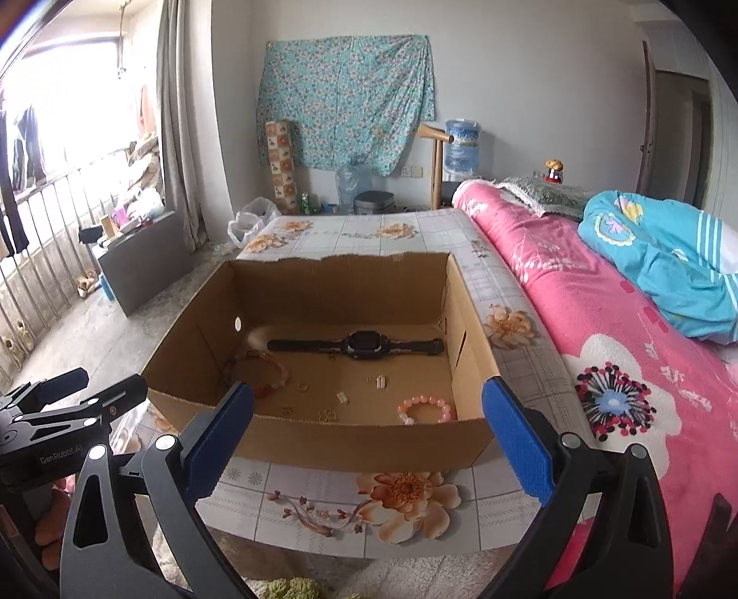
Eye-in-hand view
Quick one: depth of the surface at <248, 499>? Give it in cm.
20.9cm
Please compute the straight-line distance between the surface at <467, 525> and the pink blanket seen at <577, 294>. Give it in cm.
39.6cm
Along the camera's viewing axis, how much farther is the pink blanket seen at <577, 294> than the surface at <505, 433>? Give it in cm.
29.8cm
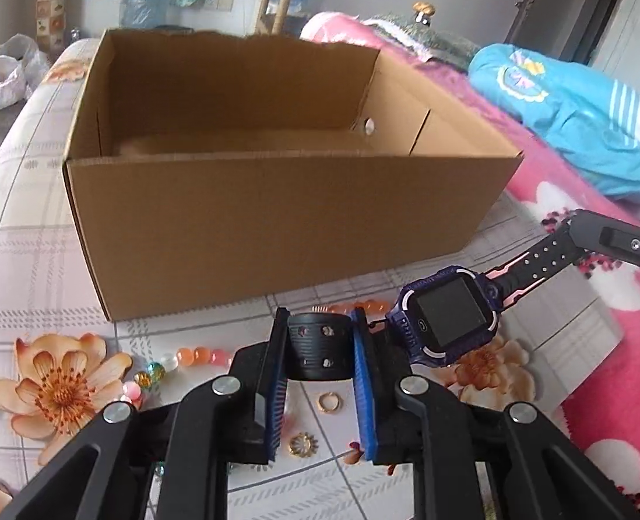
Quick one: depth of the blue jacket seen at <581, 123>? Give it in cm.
55.8cm
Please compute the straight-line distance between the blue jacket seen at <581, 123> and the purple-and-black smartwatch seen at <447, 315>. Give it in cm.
70.2cm
